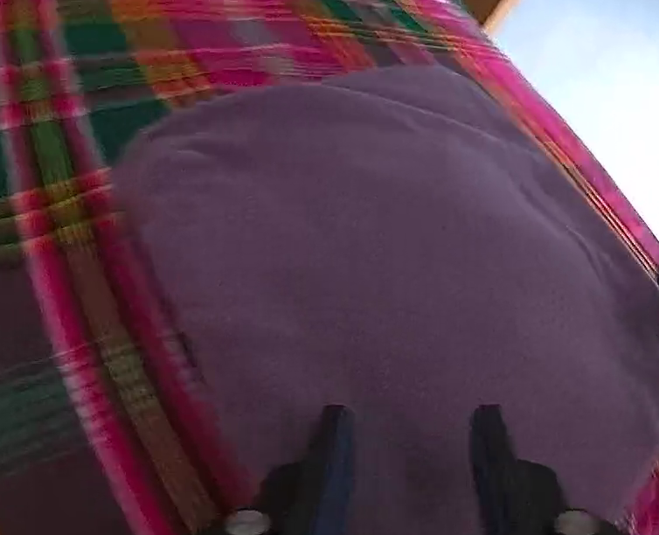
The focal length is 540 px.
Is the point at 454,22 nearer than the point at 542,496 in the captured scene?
No

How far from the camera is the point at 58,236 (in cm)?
16.7

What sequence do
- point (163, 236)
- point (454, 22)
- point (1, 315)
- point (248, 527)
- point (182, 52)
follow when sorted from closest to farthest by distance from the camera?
point (248, 527) → point (1, 315) → point (163, 236) → point (182, 52) → point (454, 22)

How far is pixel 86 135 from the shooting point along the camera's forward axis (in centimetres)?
19.7

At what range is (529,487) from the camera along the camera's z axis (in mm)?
83

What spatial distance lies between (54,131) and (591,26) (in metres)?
1.447

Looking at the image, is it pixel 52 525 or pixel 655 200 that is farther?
pixel 655 200

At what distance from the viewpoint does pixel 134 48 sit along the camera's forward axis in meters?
0.243

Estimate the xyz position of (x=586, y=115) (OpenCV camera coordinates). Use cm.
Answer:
(70.0, -42.9, 131.7)

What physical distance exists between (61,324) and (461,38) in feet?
1.393

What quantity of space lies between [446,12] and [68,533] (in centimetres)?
51.9

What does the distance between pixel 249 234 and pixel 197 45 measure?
0.149 metres

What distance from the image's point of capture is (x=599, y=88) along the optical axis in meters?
1.265

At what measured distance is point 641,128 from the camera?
47.44 inches

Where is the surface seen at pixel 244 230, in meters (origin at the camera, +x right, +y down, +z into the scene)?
(-0.028, -0.012, 0.175)

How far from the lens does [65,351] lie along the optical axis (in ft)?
0.476

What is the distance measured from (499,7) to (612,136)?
47.6 centimetres

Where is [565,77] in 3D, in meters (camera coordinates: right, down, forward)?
(0.647, -0.545, 1.334)

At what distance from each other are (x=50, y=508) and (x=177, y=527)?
3.6 cm

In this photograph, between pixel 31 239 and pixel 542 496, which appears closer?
pixel 542 496

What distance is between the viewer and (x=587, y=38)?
124.4 cm

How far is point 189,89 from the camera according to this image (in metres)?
0.240

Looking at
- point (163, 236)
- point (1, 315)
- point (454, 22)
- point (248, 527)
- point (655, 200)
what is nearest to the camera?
point (248, 527)
